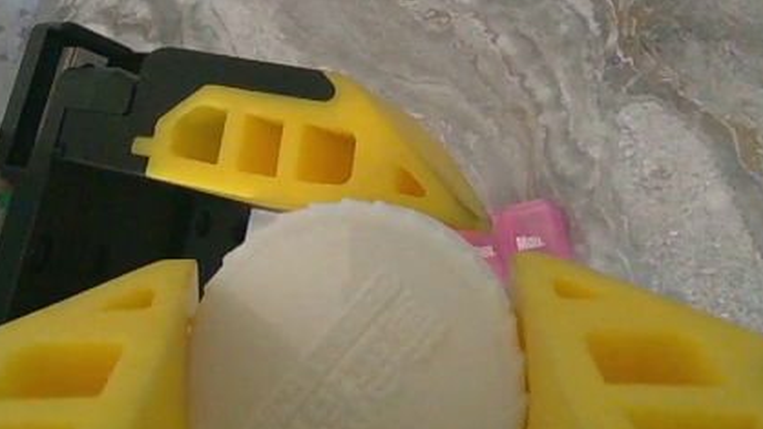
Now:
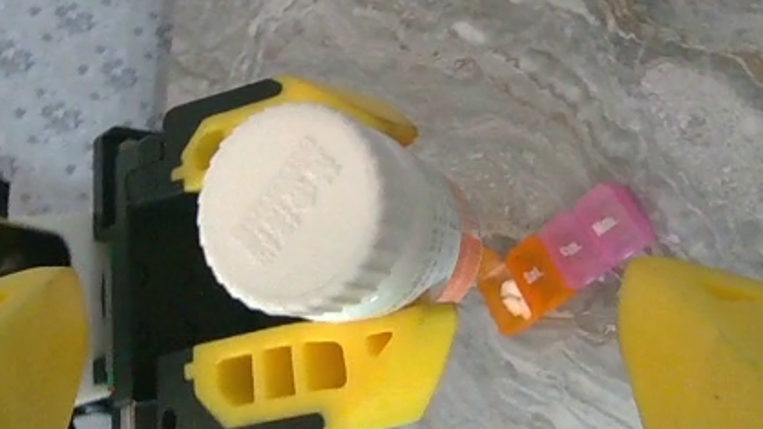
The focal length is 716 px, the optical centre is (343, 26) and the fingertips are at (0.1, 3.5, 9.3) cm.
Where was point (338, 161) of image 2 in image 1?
[438, 330]
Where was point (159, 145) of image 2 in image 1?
[128, 95]
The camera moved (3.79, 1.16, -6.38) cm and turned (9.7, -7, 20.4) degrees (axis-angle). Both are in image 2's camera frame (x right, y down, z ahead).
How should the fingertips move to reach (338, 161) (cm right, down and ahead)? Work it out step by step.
Same point in image 1: (438, 330)
Lens distortion: small
Corrected for the turn = (438, 330) rotated by (-9.7, 7, -20.4) degrees = (677, 419)
Shift in x = 677 − 338 = 339 px
Pixels from centre = 677 − 343 = 334 px
Depth = (focal length × move right − pixels from centre × move ahead) ÷ shift = (716 × 3.79 − 334 × (-6.38)) ÷ 339 = (2713.64 − (-2130.92)) ÷ 339 = 4844.56 ÷ 339 = 14.3 cm
Right of the camera = (x − centre x) × depth ÷ focal length = (338 − 343) × 14.3 ÷ 716 = -0.1 cm
Down from the camera = (y − centre y) × depth ÷ focal length = (161 − 26) × 14.3 ÷ 716 = 2.7 cm
From the fingertips = (right, down, depth) − fingertips = (-0.1, 2.7, 14.3) − (0.1, 3.5, 9.3) = (-0.2, -0.8, 5.0) cm
Between the fingers? no
